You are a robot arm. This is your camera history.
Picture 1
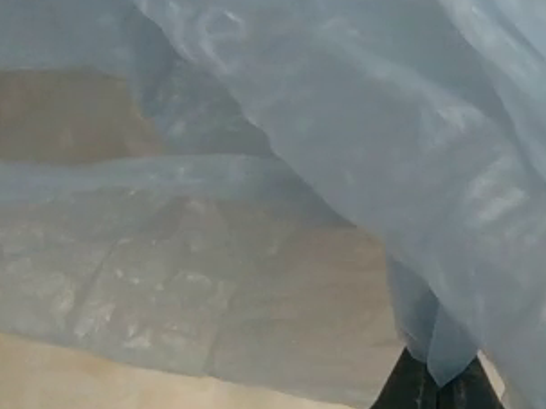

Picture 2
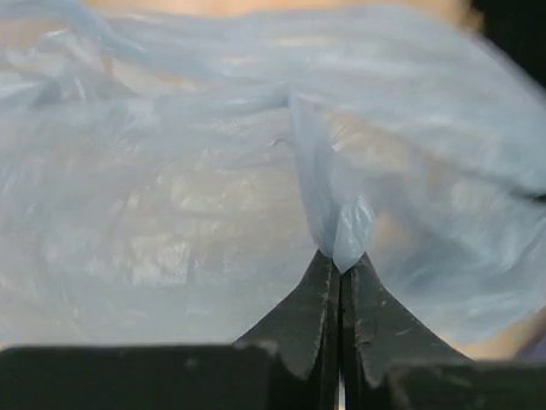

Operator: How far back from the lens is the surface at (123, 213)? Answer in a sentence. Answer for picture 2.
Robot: The depth of the surface at (123, 213) is 0.361 meters.
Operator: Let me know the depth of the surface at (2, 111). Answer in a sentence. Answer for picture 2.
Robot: In camera coordinates, the surface at (2, 111) has a depth of 0.366 meters.
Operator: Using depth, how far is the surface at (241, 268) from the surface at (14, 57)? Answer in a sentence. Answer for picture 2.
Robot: Measured in 3D, the distance from the surface at (241, 268) to the surface at (14, 57) is 0.217 meters.
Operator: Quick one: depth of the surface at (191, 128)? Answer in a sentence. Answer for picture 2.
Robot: The image puts the surface at (191, 128) at a depth of 0.349 meters.
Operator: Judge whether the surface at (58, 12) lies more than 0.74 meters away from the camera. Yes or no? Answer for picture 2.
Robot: no
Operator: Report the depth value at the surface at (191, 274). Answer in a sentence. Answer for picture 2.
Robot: Seen from the camera, the surface at (191, 274) lies at a depth of 0.360 meters.
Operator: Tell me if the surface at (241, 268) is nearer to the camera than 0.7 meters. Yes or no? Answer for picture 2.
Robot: yes
